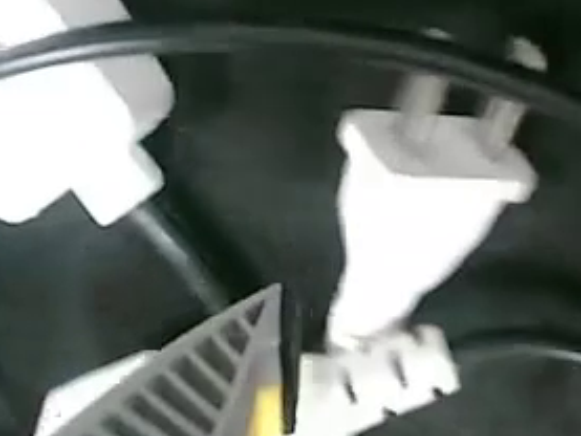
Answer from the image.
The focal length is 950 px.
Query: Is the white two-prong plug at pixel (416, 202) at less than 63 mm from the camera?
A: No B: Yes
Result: A
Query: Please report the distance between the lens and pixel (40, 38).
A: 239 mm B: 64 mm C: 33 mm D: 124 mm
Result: D
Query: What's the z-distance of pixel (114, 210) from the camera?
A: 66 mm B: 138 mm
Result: B
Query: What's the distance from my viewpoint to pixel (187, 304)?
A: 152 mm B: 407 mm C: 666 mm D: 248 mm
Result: A
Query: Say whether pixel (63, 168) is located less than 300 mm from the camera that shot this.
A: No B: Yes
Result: B
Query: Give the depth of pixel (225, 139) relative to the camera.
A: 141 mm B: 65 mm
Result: A
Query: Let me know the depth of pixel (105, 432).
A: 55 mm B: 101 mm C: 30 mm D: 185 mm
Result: B
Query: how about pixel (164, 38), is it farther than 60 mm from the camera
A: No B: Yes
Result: B
